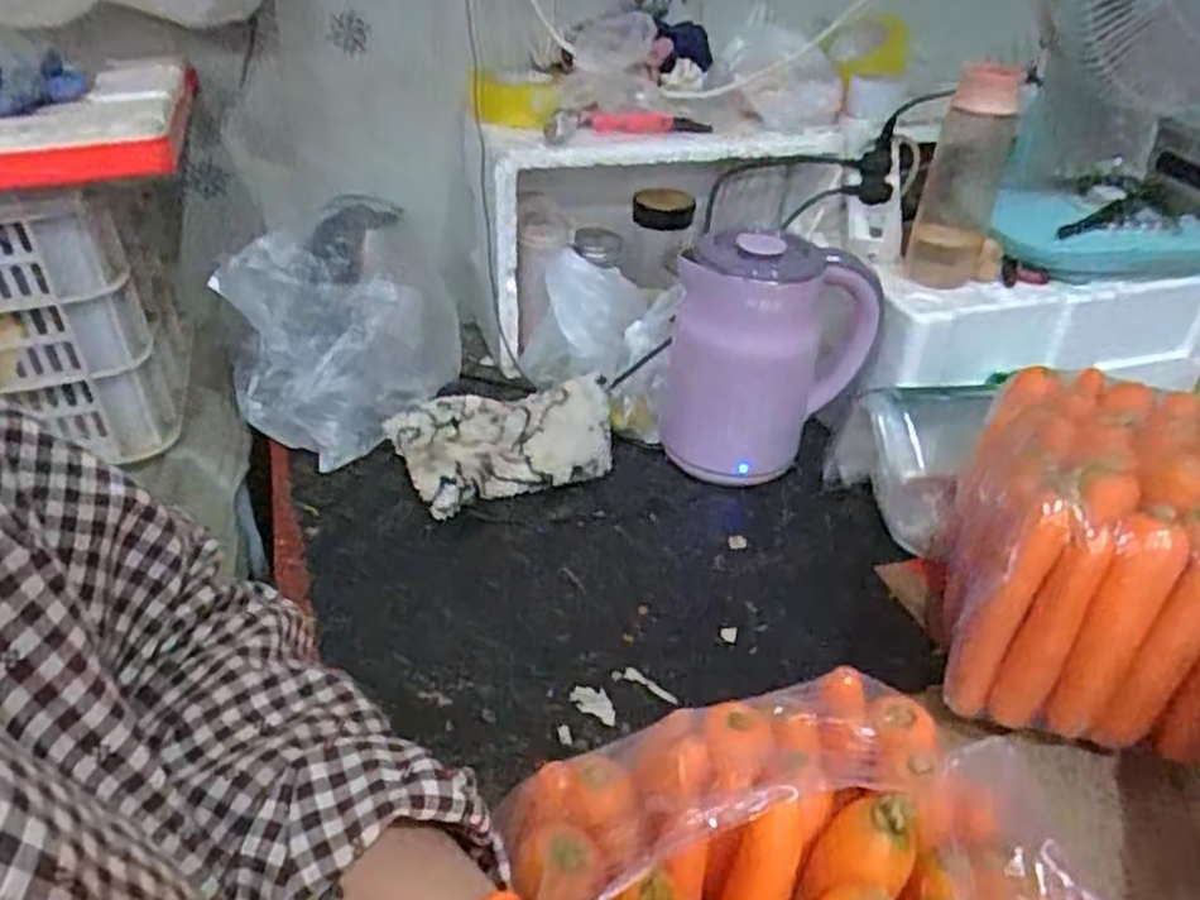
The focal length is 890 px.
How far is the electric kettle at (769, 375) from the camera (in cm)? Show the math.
Opposite edges: (766, 230), (766, 483)
Physical size ~ 26.5 cm
Apparent size = 483 - 230 = 253 px
Distance from the camera = focal length * physical size / apparent size = 890 * 26.5 / 253 = 93.2 cm
